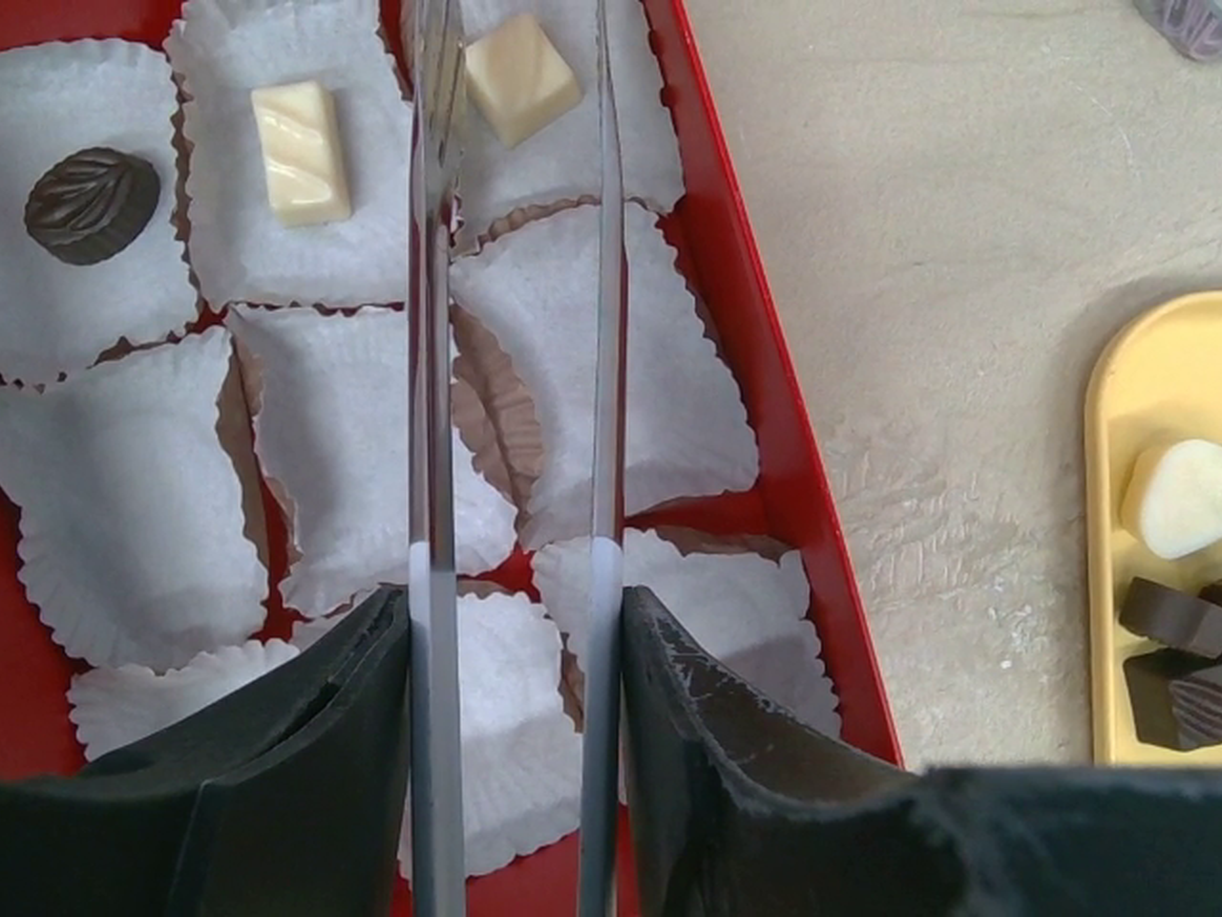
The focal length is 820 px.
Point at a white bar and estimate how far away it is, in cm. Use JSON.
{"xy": [304, 151], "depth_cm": 21.7}
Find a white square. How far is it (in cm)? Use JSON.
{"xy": [520, 77], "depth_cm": 22.0}
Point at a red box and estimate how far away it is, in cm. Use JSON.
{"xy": [774, 381], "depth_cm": 19.2}
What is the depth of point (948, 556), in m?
0.25
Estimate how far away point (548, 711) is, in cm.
22.8
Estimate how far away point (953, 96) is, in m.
0.24
